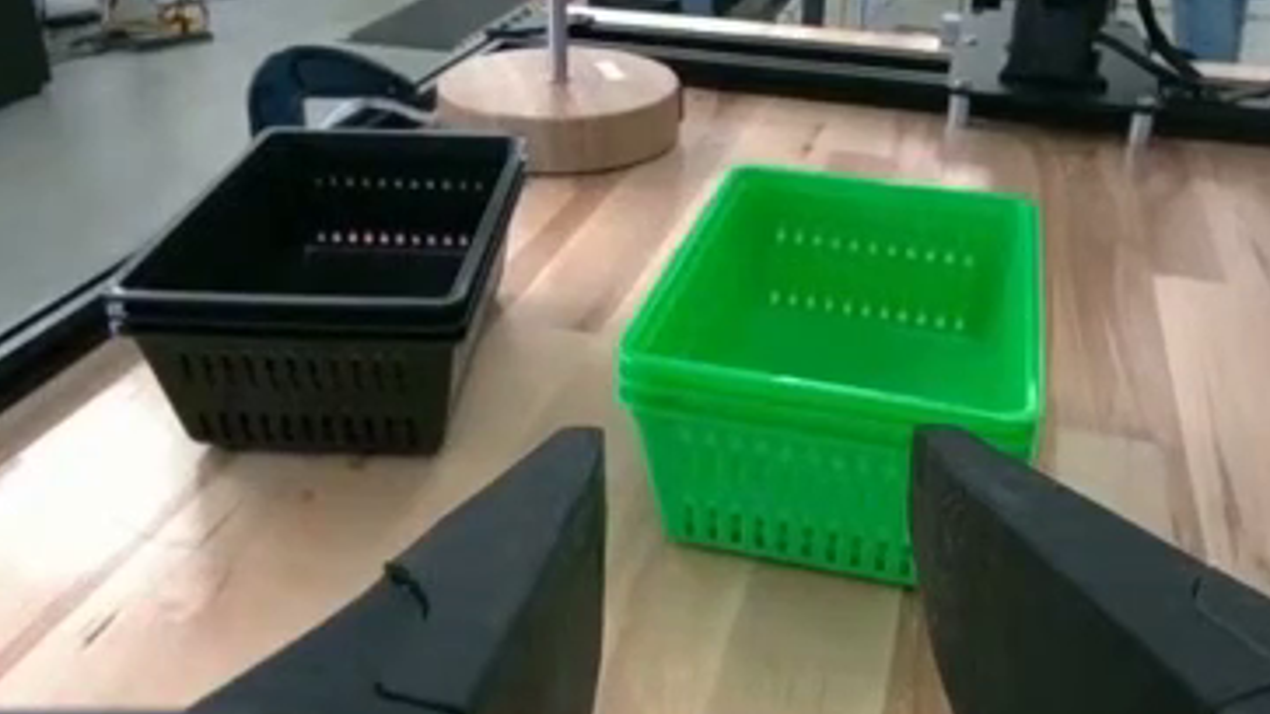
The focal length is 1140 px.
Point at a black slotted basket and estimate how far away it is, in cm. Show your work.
Position in the image: (299, 306)
Endpoints: (113, 286), (491, 295)
Span in pixels = sqrt((491 - 113)^2 + (295 - 286)^2) = 378 px
True span: about 12.2 cm
Distance = focal length * true span / span in pixels = 1140 * 12.2 / 378 = 36.8 cm
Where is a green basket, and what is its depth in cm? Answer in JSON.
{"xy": [837, 327], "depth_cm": 44.4}
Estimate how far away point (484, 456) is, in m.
0.388
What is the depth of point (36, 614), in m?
0.318
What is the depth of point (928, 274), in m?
0.432
